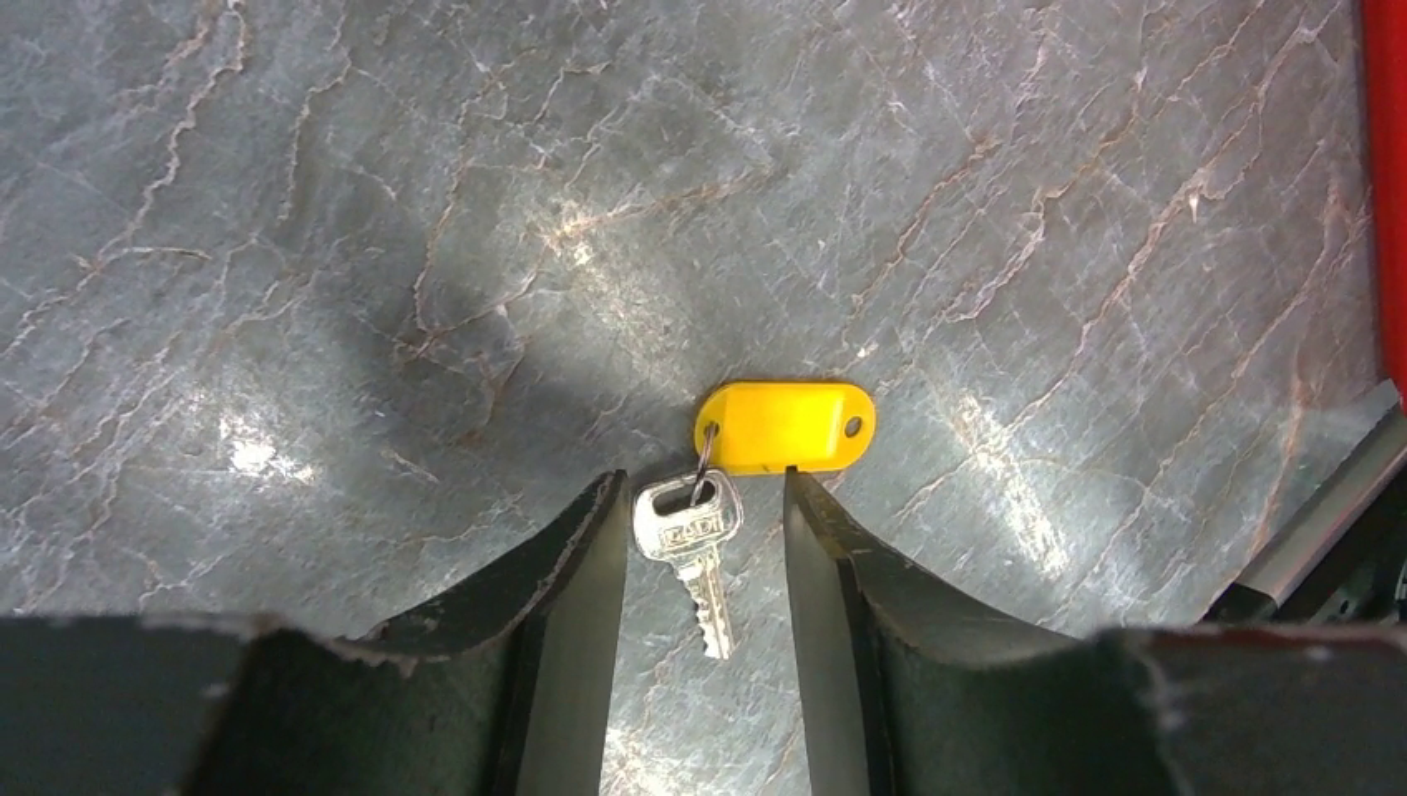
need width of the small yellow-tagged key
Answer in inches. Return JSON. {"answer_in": 0.9}
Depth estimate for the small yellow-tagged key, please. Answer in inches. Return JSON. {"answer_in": 6.6}
